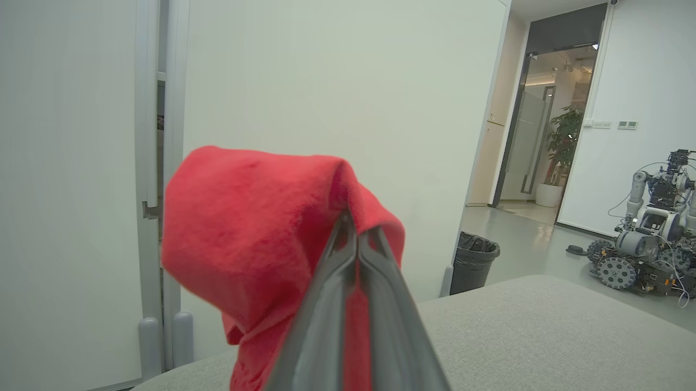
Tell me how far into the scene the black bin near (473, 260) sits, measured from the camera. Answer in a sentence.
Seen from the camera, the black bin near (473, 260) lies at a depth of 110.4 centimetres.
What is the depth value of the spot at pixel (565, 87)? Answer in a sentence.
The distance from the camera to the spot at pixel (565, 87) comes out to 378.3 centimetres.
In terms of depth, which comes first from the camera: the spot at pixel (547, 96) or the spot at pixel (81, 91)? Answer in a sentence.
Looking at the spot at pixel (547, 96) and the spot at pixel (81, 91), the camera sits closer to the spot at pixel (81, 91).
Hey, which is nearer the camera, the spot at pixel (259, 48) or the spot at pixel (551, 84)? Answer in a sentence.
Of the spot at pixel (259, 48) and the spot at pixel (551, 84), nearest the camera position is the spot at pixel (259, 48).
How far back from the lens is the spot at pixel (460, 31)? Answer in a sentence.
Seen from the camera, the spot at pixel (460, 31) lies at a depth of 86.1 centimetres.
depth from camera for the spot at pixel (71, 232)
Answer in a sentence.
Along the camera's viewing axis, the spot at pixel (71, 232) is 49.1 centimetres out.
